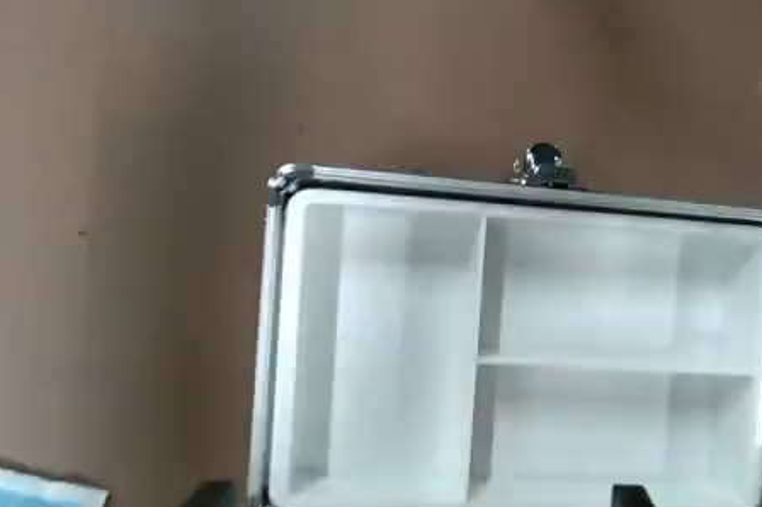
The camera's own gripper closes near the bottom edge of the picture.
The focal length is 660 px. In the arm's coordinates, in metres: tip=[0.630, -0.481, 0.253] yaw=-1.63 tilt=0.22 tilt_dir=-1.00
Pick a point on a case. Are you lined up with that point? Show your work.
Case: at (487, 353)
Going straight down, the gripper lands at: (390, 386)
Error right in the picture ≈ 0.047 m
Error up in the picture ≈ 0.016 m
Picture right, in the arm's axes = (cos(yaw), sin(yaw)) = (cos(-1.63), sin(-1.63)) = (-0.059, -0.998)
Picture up, in the arm's axes = (-sin(yaw), cos(yaw)) = (0.998, -0.059)
Move = error right × picture right + error up × picture up = 0.047 × (-0.059, -0.998) + 0.016 × (0.998, -0.059) = (0.013, -0.048) m
Goal = tip + move = (0.630, -0.481) + (0.013, -0.048) = (0.643, -0.529) m
Length of the move = √(0.013² + (-0.048)²) = 0.050 m
Lined up (within 0.02 m)? 0.050 ≥ 0.02, so no
